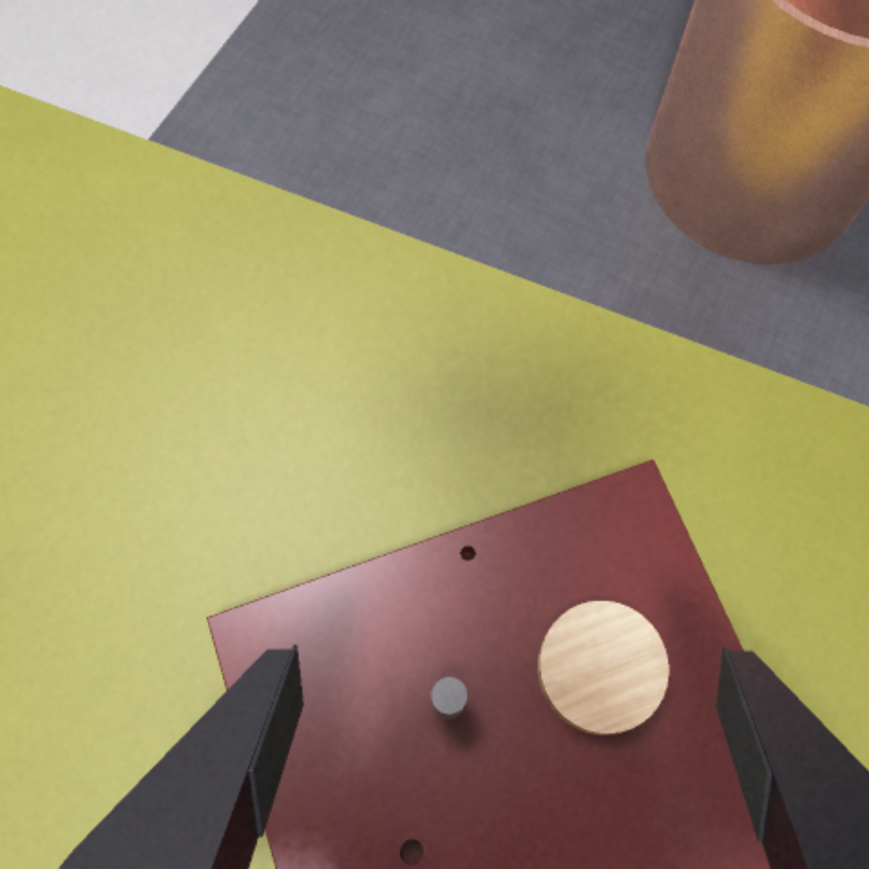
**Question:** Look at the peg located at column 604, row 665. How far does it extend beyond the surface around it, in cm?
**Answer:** approx. 0.7 centimeters

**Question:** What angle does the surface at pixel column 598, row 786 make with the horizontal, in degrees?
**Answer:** approx. 0 deg

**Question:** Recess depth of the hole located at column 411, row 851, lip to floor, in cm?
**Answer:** approx. 0.5 centimeters

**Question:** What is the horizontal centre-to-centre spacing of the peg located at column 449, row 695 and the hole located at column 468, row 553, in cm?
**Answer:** approx. 4.2 centimeters

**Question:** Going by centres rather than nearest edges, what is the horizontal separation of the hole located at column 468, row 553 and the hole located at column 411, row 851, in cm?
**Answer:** approx. 8.1 centimeters

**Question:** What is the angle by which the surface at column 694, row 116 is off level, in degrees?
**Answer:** approx. 90 deg

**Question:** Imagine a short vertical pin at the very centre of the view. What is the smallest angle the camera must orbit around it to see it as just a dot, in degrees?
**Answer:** approx. 22 deg

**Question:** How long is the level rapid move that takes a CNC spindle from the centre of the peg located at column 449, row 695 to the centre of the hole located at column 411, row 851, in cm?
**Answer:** approx. 3.8 centimeters

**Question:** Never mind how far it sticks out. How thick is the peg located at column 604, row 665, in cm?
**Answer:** approx. 3.6 centimeters

